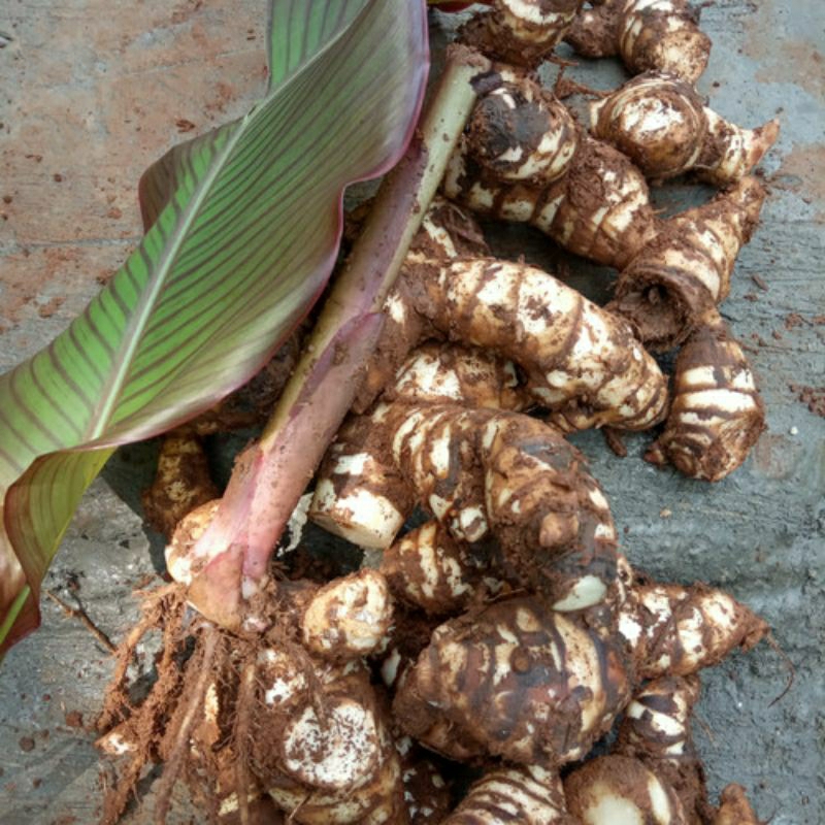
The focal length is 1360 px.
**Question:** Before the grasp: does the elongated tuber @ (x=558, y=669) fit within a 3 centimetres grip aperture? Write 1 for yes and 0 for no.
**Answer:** 0

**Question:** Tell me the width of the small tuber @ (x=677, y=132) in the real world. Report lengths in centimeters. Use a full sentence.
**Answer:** To grasp the small tuber @ (x=677, y=132), the gripper must open about 3.9 centimetres.

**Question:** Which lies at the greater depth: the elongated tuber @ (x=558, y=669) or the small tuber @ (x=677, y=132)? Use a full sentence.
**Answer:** Measured from the camera, the farther of the elongated tuber @ (x=558, y=669) and the small tuber @ (x=677, y=132) is the small tuber.

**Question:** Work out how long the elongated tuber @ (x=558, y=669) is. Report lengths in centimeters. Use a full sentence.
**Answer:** Judging from the image, the elongated tuber @ (x=558, y=669) is about 13.0 centimetres long.

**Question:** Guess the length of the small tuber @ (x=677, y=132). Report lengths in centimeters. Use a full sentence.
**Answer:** The longest side of the small tuber @ (x=677, y=132) is approximately 7.4 centimetres.

